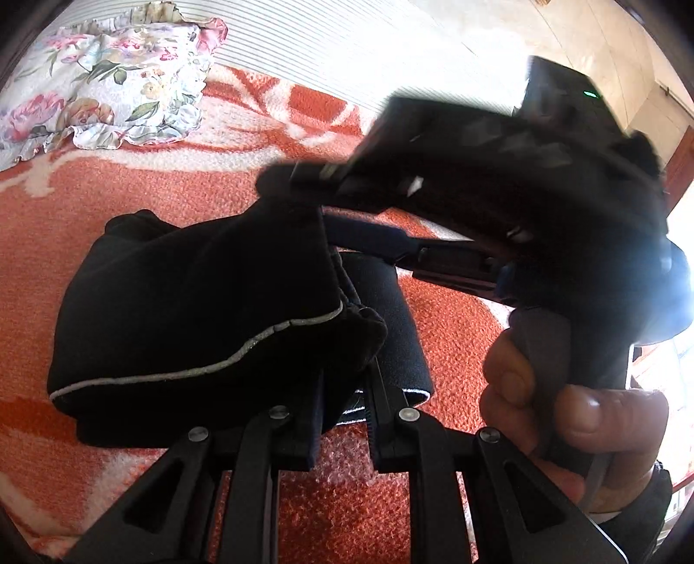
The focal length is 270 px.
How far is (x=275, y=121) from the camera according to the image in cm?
37.7

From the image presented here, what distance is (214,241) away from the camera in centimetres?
10.2

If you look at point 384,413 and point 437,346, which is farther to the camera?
point 437,346

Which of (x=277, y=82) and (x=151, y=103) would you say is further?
(x=277, y=82)

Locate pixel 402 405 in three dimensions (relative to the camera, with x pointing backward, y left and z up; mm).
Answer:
(-83, -20, -37)

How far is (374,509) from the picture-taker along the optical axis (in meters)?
0.13

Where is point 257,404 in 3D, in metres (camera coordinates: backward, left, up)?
(-0.089, 0.032, -0.041)

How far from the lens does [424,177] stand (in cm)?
6.2

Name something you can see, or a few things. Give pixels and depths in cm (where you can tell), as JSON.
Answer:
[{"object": "floral pillow", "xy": [96, 87]}, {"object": "orange blanket", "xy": [129, 195], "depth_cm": 17.5}, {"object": "black pants", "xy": [195, 312], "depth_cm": 8.8}]

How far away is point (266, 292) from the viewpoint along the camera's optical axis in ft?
0.30

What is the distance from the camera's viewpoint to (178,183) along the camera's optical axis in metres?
0.21

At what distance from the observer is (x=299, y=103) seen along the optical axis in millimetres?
406

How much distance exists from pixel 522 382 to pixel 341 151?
0.40m

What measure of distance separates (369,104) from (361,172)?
538 millimetres

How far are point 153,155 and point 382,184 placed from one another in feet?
0.95

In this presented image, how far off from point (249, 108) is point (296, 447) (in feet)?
1.69

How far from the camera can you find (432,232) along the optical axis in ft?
1.15

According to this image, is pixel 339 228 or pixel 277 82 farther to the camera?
pixel 277 82
